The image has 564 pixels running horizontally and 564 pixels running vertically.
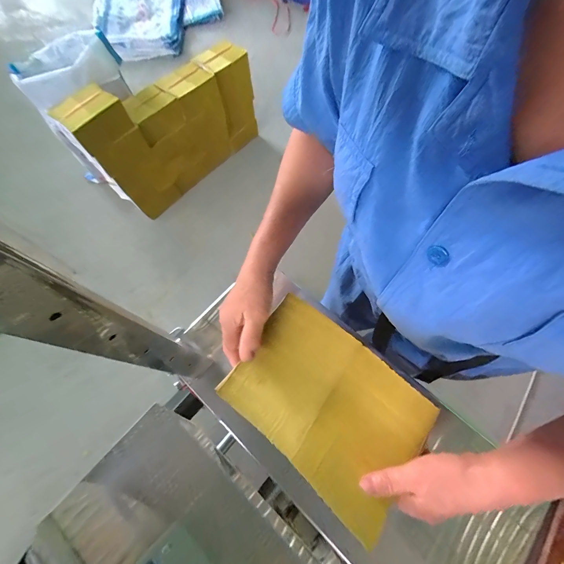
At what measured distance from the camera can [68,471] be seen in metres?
1.15

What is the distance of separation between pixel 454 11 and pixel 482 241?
0.12m

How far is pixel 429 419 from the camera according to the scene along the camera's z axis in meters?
0.31

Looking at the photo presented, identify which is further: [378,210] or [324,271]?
[324,271]

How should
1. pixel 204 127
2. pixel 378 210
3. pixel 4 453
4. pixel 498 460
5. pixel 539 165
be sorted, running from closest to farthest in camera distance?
pixel 539 165 < pixel 378 210 < pixel 498 460 < pixel 4 453 < pixel 204 127

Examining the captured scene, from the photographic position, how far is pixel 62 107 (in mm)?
979

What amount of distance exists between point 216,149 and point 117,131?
21.44 inches

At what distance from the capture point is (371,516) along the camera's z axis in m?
0.28

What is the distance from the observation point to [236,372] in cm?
34.9

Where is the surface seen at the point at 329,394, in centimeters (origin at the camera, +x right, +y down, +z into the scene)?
(5.8, 13.7, 33.7)

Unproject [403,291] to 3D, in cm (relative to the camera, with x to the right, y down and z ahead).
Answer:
(10.3, 0.8, 23.3)

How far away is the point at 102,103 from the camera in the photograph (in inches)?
39.50

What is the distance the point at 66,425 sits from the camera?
1.18 m

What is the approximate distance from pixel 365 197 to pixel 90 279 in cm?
176.7

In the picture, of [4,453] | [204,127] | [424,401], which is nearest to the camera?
[424,401]

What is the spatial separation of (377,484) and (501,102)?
0.33 m

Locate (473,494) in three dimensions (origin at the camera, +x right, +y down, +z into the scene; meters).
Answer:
(0.178, 0.196, 0.256)

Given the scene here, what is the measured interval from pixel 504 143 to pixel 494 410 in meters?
1.28

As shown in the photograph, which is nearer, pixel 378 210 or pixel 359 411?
pixel 378 210

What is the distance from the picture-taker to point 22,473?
3.497ft

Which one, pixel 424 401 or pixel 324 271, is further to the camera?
pixel 324 271

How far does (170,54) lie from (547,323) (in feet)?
8.83

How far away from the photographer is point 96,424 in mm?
1246
